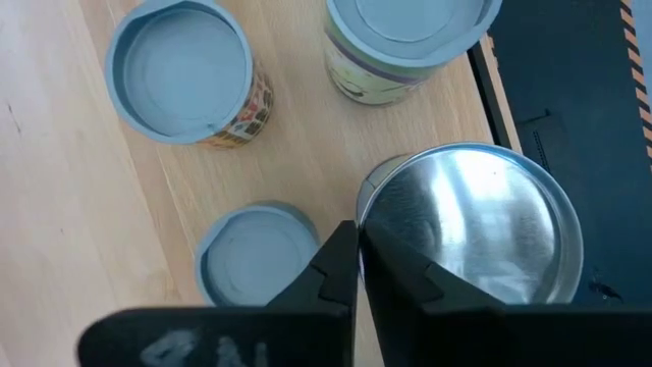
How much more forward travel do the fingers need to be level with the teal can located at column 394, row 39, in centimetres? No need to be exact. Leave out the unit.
4

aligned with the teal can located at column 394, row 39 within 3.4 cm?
no

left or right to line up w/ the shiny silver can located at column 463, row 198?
right

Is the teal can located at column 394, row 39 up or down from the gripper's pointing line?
up

